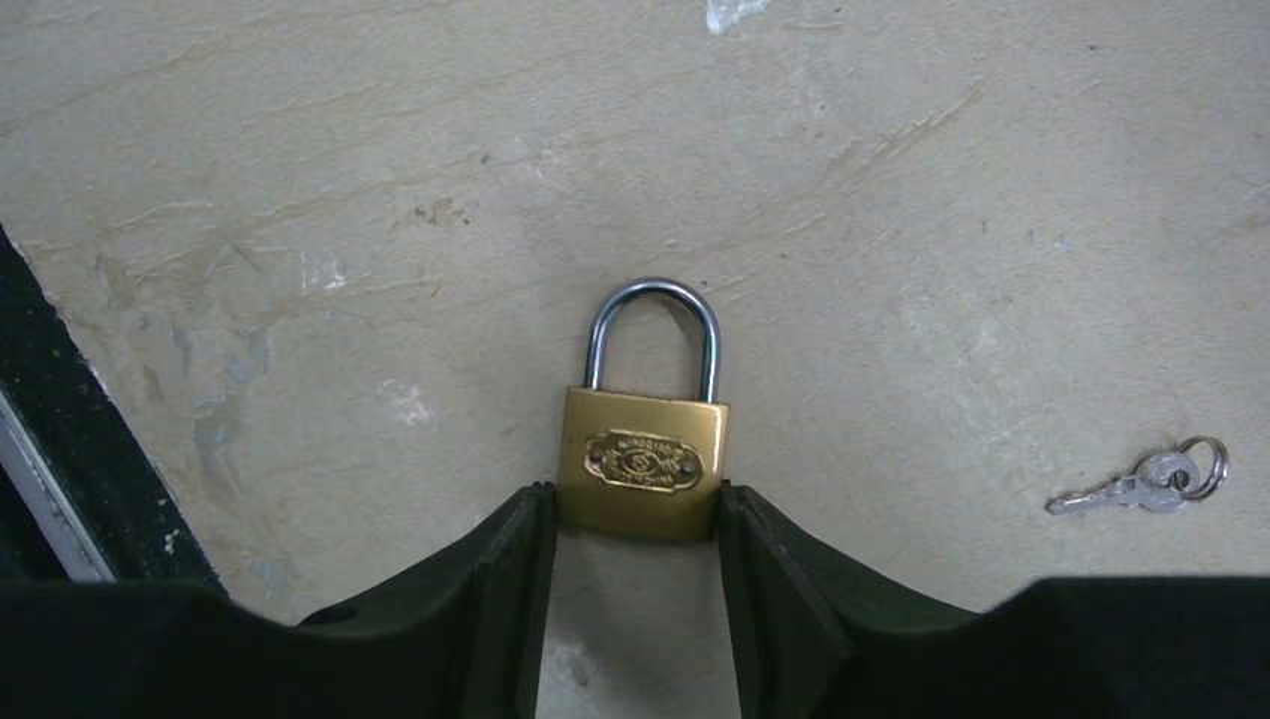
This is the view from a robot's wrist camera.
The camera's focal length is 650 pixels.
Looking at the picture, is the brass padlock down or up from the black curved shackle? Just say which. down
Hey, quick question: would the brass padlock be narrow enough for the gripper if the fingers open to 0.05 metres? yes
in the photo, does the small silver key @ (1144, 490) have to go down or up to get to the black curved shackle? up
Which is it in the photo: is the small silver key to the left or to the right of the brass padlock? right
In this wrist-camera shot, is the small silver key to the right or the left of the black curved shackle? right
